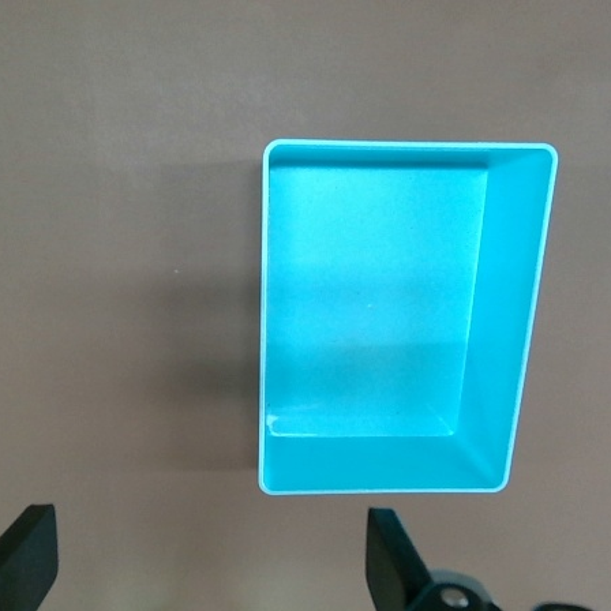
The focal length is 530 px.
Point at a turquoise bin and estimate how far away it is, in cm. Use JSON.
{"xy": [404, 248], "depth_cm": 54.3}
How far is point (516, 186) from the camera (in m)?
0.476
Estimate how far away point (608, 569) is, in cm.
65.5
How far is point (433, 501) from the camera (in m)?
0.621
